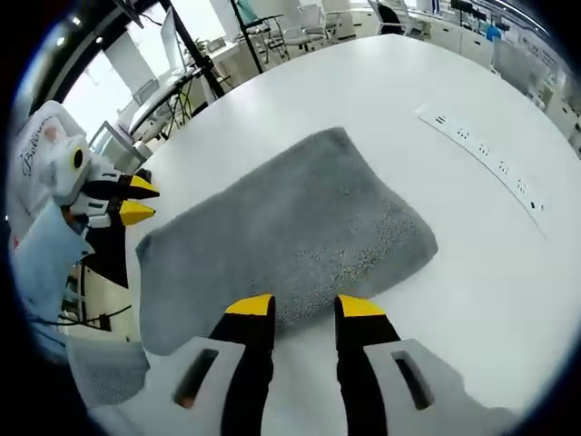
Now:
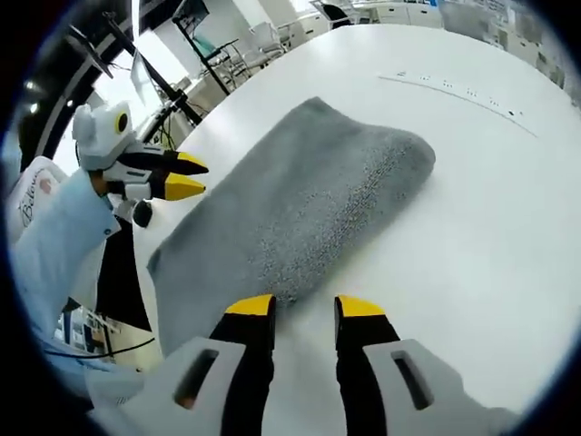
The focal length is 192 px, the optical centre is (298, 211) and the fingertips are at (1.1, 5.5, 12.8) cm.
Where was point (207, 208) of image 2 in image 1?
[199, 216]
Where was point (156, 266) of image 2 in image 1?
[145, 253]
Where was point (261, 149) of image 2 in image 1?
[269, 171]
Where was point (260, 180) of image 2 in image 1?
[261, 206]
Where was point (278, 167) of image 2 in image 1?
[282, 199]
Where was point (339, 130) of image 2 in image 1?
[353, 179]
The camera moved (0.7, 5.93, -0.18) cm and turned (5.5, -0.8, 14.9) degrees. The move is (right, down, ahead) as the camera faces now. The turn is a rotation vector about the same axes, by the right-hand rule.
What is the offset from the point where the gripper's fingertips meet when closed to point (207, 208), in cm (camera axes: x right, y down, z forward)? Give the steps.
Match in image 1: (199, 216)
Lens distortion: small
Without the rotation = (199, 216) rotated by (-5.5, 0.8, -14.9) degrees = (208, 259)
Disparity in y = 259 - 208 = 51 px
Pixels from centre = 259 - 211 = 48 px
Depth = (focal length * move down - pixels from centre * move ahead) / disparity = (192 * 5.93 - 48 * (-0.18)) / 51 = (1138.56 - (-8.64)) / 51 = 1147.2 / 51 = 22.5 cm
Right of the camera ~ -11.7 cm
Down from the camera ~ -0.4 cm
Offset = (right, down, depth) - fingertips = (-11.7, -0.4, 22.5) - (1.1, 5.5, 12.8) = (-12.8, -5.9, 9.7) cm
Between the fingers? no
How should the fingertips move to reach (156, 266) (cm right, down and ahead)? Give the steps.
Match in image 1: (145, 253)
Lens distortion: too large to triangulate
Depth by eye ~ 21.7 cm
Right of the camera ~ -21.0 cm
Down from the camera ~ 8.1 cm
Offset = (right, down, depth) - fingertips = (-21.0, 8.1, 21.7) - (1.1, 5.5, 12.8) = (-22.1, 2.6, 8.9) cm
Between the fingers? no
